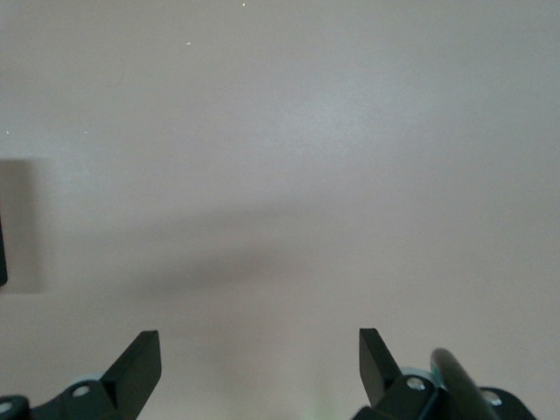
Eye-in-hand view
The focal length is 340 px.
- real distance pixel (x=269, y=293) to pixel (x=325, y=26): 487 millimeters.
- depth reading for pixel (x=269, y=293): 644 millimeters.
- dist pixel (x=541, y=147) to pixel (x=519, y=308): 304 millimeters.
